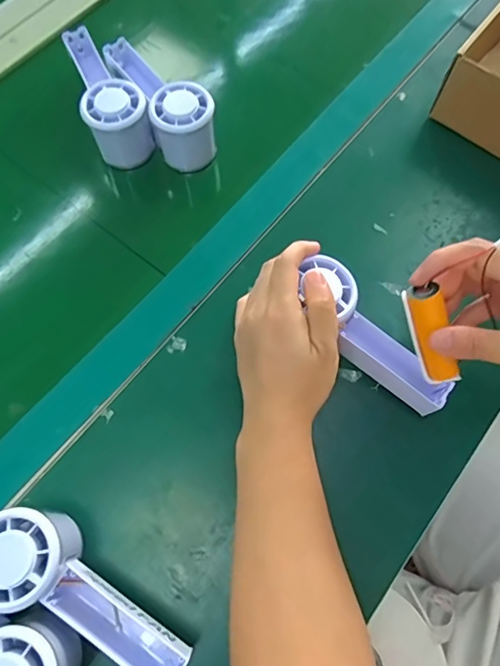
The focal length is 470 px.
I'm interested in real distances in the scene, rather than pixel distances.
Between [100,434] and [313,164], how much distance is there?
12.25 inches

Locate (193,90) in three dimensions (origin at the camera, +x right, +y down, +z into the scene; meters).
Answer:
(-0.051, -0.218, 0.427)

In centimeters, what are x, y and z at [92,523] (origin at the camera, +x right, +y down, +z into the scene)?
(-11.5, 13.9, 34.6)

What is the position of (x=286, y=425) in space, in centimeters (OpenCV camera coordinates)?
(2.4, 6.1, 31.3)

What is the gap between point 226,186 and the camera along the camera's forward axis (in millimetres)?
524

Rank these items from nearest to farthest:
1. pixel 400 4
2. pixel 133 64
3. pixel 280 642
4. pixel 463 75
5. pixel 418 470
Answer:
pixel 280 642 < pixel 418 470 < pixel 463 75 < pixel 133 64 < pixel 400 4

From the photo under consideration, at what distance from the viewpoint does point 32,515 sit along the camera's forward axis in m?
0.30

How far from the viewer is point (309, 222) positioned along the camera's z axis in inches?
17.36

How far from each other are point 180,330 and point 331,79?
1.107ft

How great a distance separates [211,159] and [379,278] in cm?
20.6

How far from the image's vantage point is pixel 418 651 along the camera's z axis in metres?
0.42

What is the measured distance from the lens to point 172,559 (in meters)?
0.34

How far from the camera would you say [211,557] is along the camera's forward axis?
1.121ft

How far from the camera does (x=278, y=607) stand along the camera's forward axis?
28.1 centimetres

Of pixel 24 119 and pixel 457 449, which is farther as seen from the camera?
pixel 24 119

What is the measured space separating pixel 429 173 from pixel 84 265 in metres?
0.34

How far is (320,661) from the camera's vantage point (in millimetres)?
269

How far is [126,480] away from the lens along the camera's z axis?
35.8 cm

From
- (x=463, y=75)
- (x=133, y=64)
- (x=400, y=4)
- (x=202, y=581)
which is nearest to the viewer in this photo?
(x=202, y=581)

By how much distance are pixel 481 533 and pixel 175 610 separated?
0.38m

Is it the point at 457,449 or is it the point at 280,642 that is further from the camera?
the point at 457,449

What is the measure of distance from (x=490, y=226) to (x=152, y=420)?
0.35 meters

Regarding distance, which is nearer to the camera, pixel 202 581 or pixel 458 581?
pixel 202 581
